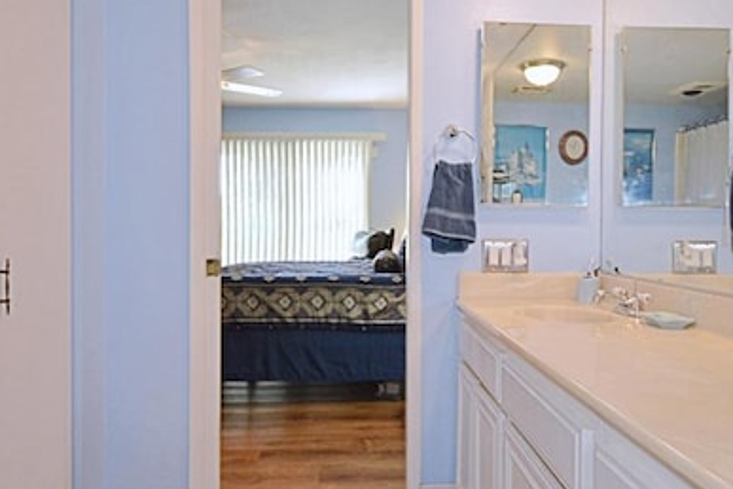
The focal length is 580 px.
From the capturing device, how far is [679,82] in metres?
1.88

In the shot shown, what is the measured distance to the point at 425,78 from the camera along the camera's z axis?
7.32ft

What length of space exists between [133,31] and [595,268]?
2.01 m

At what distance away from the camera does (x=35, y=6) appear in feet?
5.86

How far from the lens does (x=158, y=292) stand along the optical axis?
2.26m

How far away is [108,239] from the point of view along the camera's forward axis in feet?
7.40

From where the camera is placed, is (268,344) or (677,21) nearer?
(677,21)

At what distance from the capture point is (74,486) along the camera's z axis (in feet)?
6.72

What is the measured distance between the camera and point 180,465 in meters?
2.27

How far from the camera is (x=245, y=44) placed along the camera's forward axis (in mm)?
4244

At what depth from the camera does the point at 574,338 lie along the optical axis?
1.44 metres

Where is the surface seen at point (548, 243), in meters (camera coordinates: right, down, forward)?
(0.73, 0.00, 2.26)

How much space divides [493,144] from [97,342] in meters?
1.68

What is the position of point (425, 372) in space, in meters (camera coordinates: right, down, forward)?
(0.23, 0.50, 2.26)

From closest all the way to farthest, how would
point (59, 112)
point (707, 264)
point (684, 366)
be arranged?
1. point (684, 366)
2. point (707, 264)
3. point (59, 112)

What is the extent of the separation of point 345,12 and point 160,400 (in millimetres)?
2485

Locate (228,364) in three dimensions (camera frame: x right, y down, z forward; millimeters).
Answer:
(-899, 787, 3807)

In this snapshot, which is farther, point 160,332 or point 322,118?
point 322,118

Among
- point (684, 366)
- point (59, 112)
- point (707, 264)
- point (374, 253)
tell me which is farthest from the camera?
point (374, 253)

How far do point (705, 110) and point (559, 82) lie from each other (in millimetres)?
627

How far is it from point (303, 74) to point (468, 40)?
3.15m

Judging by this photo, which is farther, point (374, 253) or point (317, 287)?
point (374, 253)

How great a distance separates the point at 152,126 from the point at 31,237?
0.67 m
